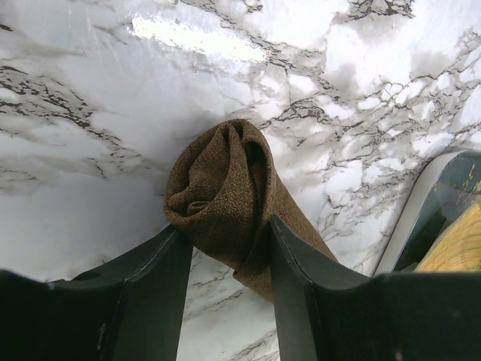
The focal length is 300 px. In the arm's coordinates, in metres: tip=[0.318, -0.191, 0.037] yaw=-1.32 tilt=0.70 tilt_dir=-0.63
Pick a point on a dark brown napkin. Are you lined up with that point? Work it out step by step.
Dark brown napkin: pixel (224, 192)
Spot straight below the gripper: (229, 221)
Error right in the image ≈ -0.009 m
Error up in the image ≈ 0.025 m
Image right, in the arm's axes = (cos(yaw), sin(yaw)) = (cos(-1.32), sin(-1.32)) = (0.248, -0.969)
Image up, in the arm's axes = (-sin(yaw), cos(yaw)) = (0.969, 0.248)
Move = error right · image right + error up · image up = -0.009 · (0.248, -0.969) + 0.025 · (0.969, 0.248) = (0.022, 0.015) m
New position = tip + move = (0.318, -0.191) + (0.022, 0.015) = (0.340, -0.176) m
Distance to move = √(0.022² + 0.015²) = 0.027 m
Lined up (within 0.02 m)? 0.027 ≥ 0.02, so no
